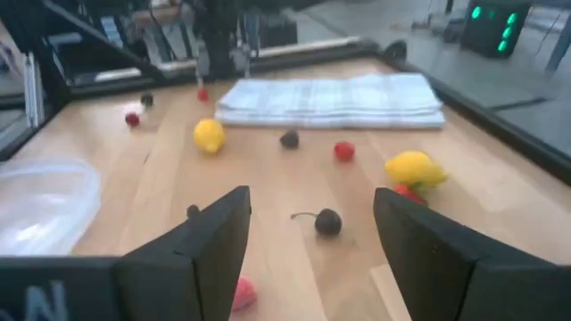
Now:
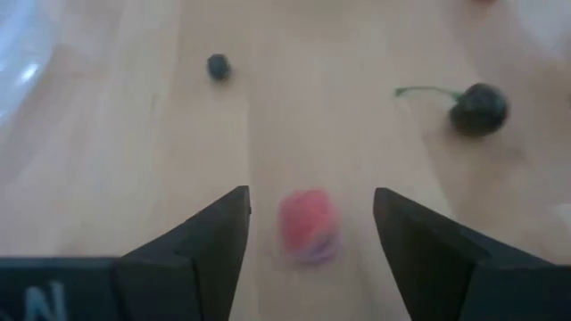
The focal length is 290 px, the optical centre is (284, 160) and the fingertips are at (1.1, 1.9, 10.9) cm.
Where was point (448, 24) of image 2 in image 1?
[324, 175]
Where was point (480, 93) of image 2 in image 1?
[325, 213]
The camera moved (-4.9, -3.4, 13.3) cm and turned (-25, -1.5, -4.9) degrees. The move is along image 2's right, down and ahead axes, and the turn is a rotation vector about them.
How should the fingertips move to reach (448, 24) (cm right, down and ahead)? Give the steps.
Same point in image 1: (324, 175)
Lens distortion: small
With the camera's turn undone = (324, 175) rotated by (25, 1.5, 4.9) degrees = (339, 47)
Parallax in x = 339 - 448 = -109 px
Pixels from centre = 339 - 284 = 55 px
Depth = (focal length * move right - pixels from centre * move ahead) / parallax = (290 * (-4.9) - 55 * 13.3) / (-109) = (-1421 - 731.5) / (-109) = -2152.5 / (-109) = 19.7 cm
Right of the camera: about 11.3 cm
Down from the camera: about -9.4 cm
From the fingertips = (right, down, depth) - fingertips = (11.3, -9.4, 19.7) - (1.1, 1.9, 10.9) = (10.2, -11.3, 8.8) cm
Would the fingertips close on that exact spot? no
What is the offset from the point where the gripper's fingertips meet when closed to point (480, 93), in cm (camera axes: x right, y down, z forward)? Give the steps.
Same point in image 1: (325, 213)
Lens distortion: small
With the camera's turn undone = (325, 213) rotated by (25, 1.5, 4.9) degrees = (334, 88)
Parallax in x = 334 - 480 = -146 px
Pixels from centre = 334 - 284 = 50 px
Depth = (focal length * move right - pixels from centre * move ahead) / parallax = (290 * (-4.9) - 50 * 13.3) / (-146) = (-1421 - 665) / (-146) = -2086 / (-146) = 14.3 cm
Right of the camera = (x - centre x) * depth / focal length = (480 - 284) * 14.3 / 290 = 9.7 cm
Down from the camera = (y - centre y) * depth / focal length = (93 - 160) * 14.3 / 290 = -3.3 cm
From the fingertips = (right, down, depth) - fingertips = (9.7, -3.3, 14.3) - (1.1, 1.9, 10.9) = (8.6, -5.2, 3.4) cm
Would the fingertips close on that exact spot? no
